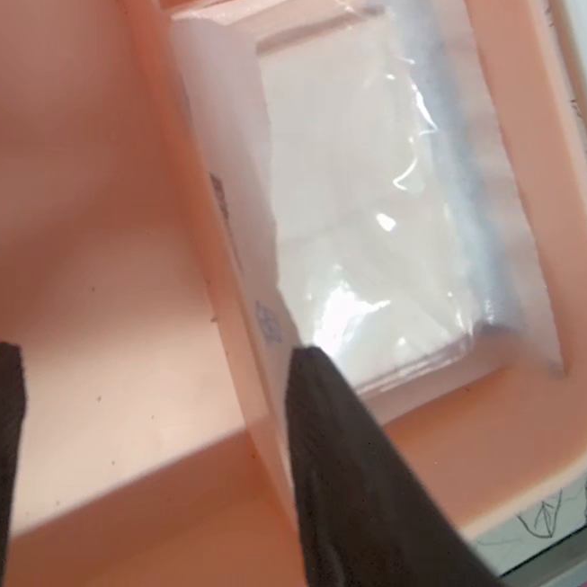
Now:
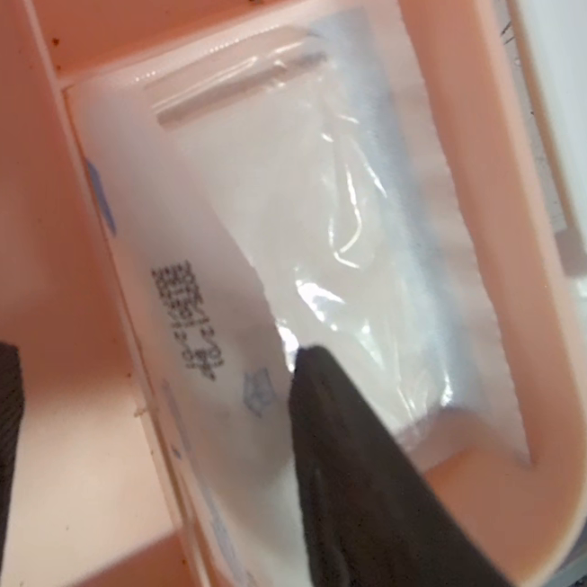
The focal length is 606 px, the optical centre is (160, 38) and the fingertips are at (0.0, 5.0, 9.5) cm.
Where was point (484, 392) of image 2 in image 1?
[523, 311]
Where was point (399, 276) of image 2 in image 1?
[447, 206]
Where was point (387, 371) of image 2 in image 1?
[437, 289]
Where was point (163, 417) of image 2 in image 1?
[235, 323]
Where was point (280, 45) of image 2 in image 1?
out of view
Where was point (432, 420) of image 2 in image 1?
[476, 336]
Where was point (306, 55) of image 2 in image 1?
[369, 5]
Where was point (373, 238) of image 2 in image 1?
[425, 170]
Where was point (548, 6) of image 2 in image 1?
out of view
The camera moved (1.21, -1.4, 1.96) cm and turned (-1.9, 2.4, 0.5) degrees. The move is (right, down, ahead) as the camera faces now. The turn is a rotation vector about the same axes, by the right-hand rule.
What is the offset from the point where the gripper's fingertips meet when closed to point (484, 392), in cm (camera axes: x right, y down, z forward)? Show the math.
In image 1: (523, 311)
Lens distortion: small
With the camera's turn undone = (523, 311) rotated by (1.9, -2.4, -0.5) degrees = (487, 278)
Disparity in y = 278 − 392 = -114 px
Pixels from centre = 278 − 38 = 240 px
Depth = (focal length × move down − pixels from centre × move ahead) ÷ disparity = (606 × (-1.4) − 240 × 1.96) ÷ (-114) = (-848.4 − 470.4) ÷ (-114) = -1318.8 ÷ (-114) = 11.6 cm
Right of the camera ≈ 6.3 cm
Down from the camera ≈ 6.4 cm
Offset = (right, down, depth) − fingertips = (6.3, 6.4, 11.6) − (0.0, 5.0, 9.5) = (6.3, 1.4, 2.1) cm
Between the fingers? no
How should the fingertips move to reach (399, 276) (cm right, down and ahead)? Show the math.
In image 1: (447, 206)
Lens distortion: small
With the camera's turn undone = (447, 206) rotated by (1.9, -2.4, -0.5) degrees = (416, 179)
Disparity in y = 179 − 276 = -97 px
Pixels from centre = 179 − 38 = 141 px
Depth = (focal length × move down − pixels from centre × move ahead) ÷ disparity = (606 × (-1.4) − 141 × 1.96) ÷ (-97) = (-848.4 − 276.36) ÷ (-97) = -1124.76 ÷ (-97) = 11.6 cm
Right of the camera ≈ 4.6 cm
Down from the camera ≈ 4.3 cm
Offset = (right, down, depth) − fingertips = (4.6, 4.3, 11.6) − (0.0, 5.0, 9.5) = (4.6, -0.7, 2.1) cm
Between the fingers? no
